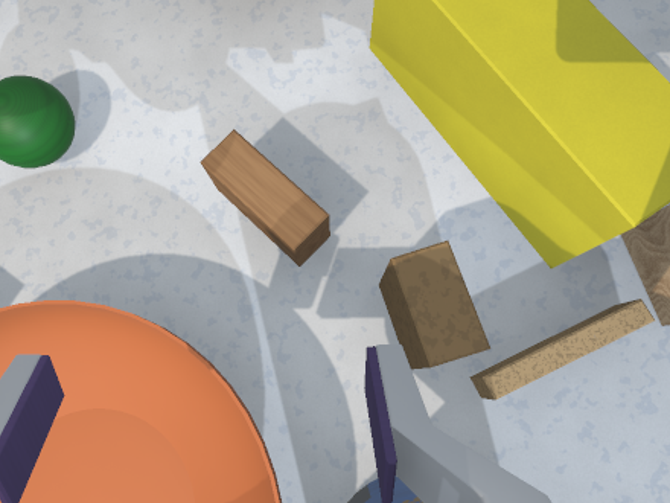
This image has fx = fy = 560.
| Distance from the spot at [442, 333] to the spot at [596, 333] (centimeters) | 7 centimetres |
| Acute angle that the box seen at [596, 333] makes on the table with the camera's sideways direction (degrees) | 27 deg |
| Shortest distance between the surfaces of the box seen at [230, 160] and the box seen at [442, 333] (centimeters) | 3 centimetres |
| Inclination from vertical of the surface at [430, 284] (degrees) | 90 deg |
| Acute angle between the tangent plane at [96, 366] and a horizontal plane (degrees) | 33 deg |
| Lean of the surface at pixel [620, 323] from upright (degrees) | 90 deg |
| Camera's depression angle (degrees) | 77 deg |
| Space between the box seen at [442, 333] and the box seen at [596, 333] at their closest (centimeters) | 1 centimetre |
